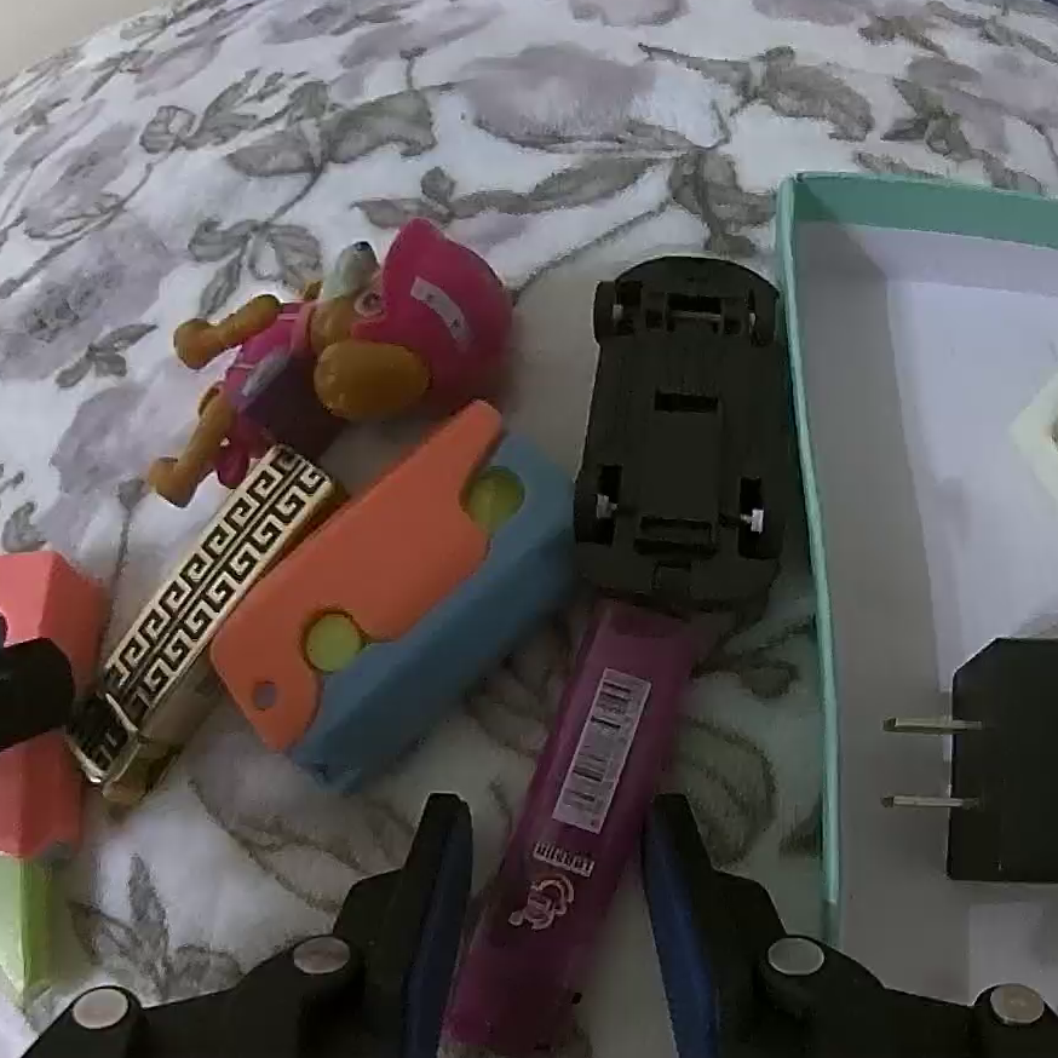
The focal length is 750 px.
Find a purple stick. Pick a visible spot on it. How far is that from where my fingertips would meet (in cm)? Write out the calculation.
Where the fingertips would meet: pixel (555, 824), depth ~ 12.9 cm
Purple stick: pixel (598, 772), depth ~ 11.9 cm
Ahead = object depth - fingertip depth = 11.9 - 12.9 = -1.0 cm
Right of the fingertips ~ 0.7 cm
Down from the fingertips ~ -1.2 cm
Straight-line distance = sqrt(ahead**2 + right**2 + down**2) = sqrt((-1.0)**2 + 0.7**2 + (-1.2)**2) = 1.7 cm
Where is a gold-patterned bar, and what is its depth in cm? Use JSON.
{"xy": [223, 603], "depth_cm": 13.4}
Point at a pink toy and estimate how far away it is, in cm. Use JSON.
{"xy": [35, 615], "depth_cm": 13.4}
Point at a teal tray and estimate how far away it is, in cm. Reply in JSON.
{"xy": [804, 494], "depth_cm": 11.7}
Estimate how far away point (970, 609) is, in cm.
12.5
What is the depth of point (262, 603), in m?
0.13
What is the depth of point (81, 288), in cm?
19.2
